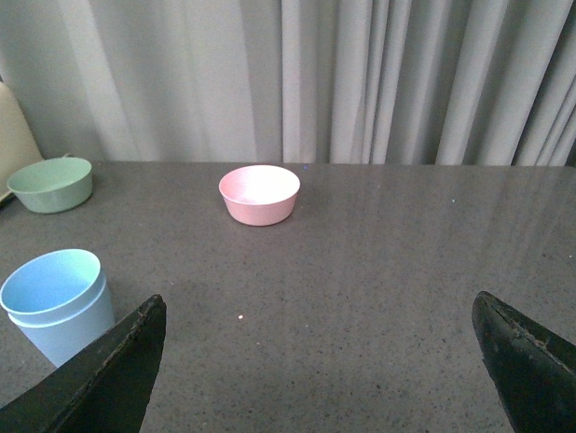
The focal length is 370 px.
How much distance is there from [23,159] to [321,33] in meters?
0.560

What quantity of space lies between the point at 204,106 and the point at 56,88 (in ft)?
0.909

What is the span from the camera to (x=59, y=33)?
621 millimetres

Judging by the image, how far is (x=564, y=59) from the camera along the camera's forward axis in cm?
58.6

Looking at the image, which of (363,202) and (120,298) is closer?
(120,298)

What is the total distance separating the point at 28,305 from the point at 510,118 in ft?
2.457

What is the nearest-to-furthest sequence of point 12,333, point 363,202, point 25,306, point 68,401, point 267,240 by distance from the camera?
point 68,401
point 25,306
point 12,333
point 267,240
point 363,202

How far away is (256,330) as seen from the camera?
0.383 m

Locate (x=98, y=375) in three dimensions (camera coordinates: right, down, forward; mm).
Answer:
(-35, 30, 68)

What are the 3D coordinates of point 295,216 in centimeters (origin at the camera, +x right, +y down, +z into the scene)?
(1.2, 0.1, 56.4)

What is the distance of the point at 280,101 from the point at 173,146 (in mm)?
237

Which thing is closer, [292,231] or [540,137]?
[292,231]

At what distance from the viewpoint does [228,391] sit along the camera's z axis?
32.7 cm

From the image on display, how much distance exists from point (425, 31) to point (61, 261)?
0.606 m

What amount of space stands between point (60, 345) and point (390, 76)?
585mm

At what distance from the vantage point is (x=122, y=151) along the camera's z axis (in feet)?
2.407

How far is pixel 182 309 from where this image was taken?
408 millimetres

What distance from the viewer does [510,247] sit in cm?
50.2

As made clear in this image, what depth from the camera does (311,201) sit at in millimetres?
605

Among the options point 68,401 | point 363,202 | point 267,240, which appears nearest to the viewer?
point 68,401

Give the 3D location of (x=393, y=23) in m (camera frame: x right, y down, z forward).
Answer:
(0.162, -0.295, 0.568)

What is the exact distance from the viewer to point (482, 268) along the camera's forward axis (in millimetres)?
467
